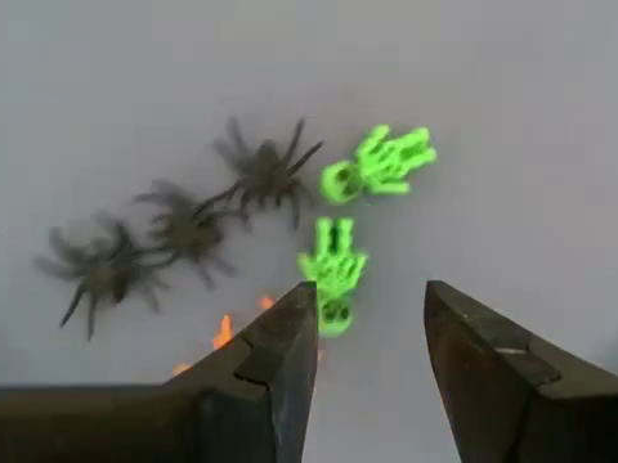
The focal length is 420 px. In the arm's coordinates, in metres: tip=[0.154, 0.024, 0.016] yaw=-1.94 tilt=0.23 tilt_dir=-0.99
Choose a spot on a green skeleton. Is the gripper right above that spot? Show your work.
Green skeleton: pixel (336, 273)
Where the gripper would land: (362, 281)
Gap right in the image: about -0.008 m
Gap up in the image: about 0.003 m
Image right, in the arm's axes = (cos(yaw), sin(yaw)) = (cos(-1.94), sin(-1.94)) = (-0.361, -0.933)
Image up, in the arm's axes = (-sin(yaw), cos(yaw)) = (0.933, -0.361)
Move = gap right * image right + gap up * image up = -0.008 * (-0.361, -0.933) + 0.003 * (0.933, -0.361) = (0.006, 0.006) m
Goal = tip + move = (0.154, 0.024) + (0.006, 0.006) = (0.160, 0.030) m
Length of the move = sqrt(0.006^2 + 0.006^2) = 0.008 m
Lined up (within 0.02 m)? 0.008 < 0.02, so yes
